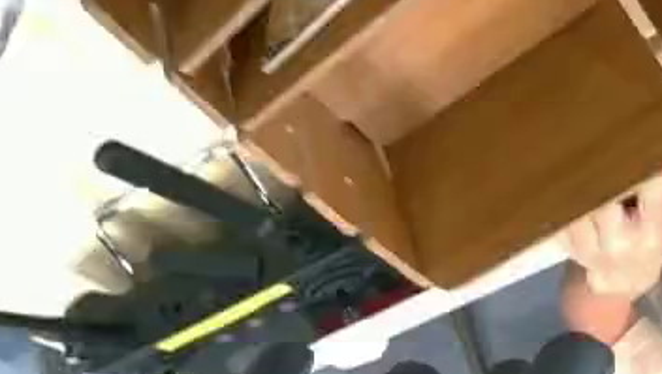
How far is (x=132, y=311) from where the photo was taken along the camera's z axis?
1.334 feet

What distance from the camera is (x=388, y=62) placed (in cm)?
26.7

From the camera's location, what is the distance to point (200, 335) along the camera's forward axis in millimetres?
405

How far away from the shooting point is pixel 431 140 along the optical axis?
0.948 feet

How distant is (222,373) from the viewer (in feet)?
1.548

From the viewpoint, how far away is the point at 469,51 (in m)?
0.268

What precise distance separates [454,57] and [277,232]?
0.115 meters

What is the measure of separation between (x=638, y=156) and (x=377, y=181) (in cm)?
9.1

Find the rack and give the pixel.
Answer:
(661,40)

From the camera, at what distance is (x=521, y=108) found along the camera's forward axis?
10.49 inches

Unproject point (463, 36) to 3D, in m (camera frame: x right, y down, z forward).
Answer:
(0.042, -0.047, 0.262)

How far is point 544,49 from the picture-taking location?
0.266 metres

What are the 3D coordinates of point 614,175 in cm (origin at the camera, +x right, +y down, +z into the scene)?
(8.4, -0.3, 23.7)

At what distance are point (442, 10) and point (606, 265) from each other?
36.7cm
